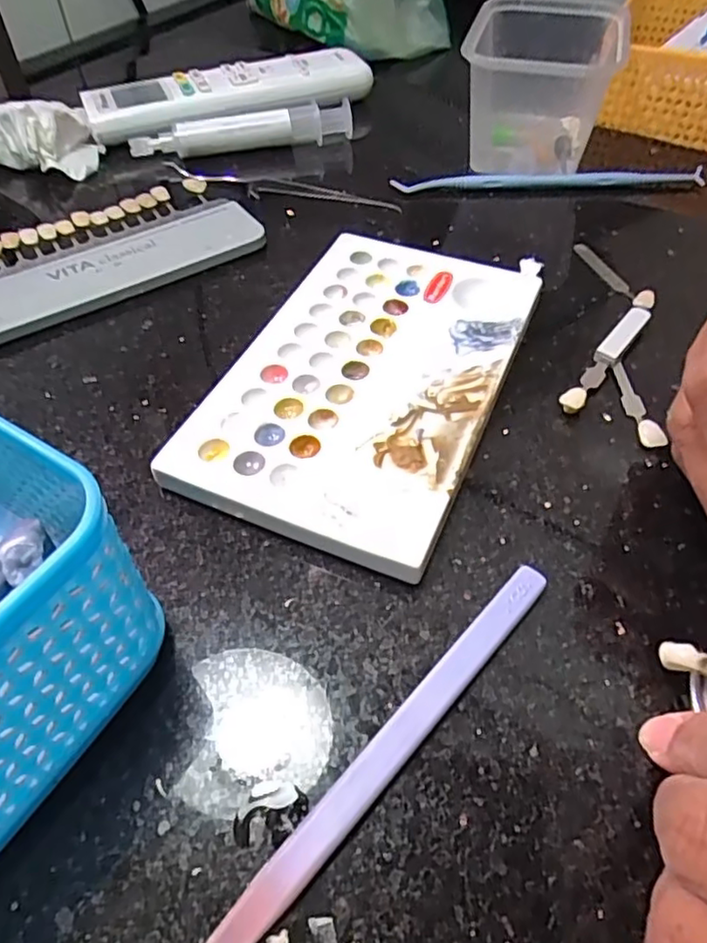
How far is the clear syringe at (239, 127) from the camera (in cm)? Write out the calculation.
Opposite edges: (128, 146), (352, 120)
Real size ~ 13.1 cm
Size in the image = sqrt((352 - 128)**2 + (146 - 120)**2) = 226 px
Focal length ~ 630 px
Depth = focal length * real size / size in the image = 630 * 13.1 / 226 = 36.5 cm
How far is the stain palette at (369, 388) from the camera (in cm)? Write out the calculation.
Opposite edges: (402, 245), (281, 536)
Real size ~ 11.9 cm
Size in the image = sqrt((402 - 281)**2 + (536 - 245)**2) = 315 px
Depth = focal length * real size / size in the image = 630 * 11.9 / 315 = 23.8 cm
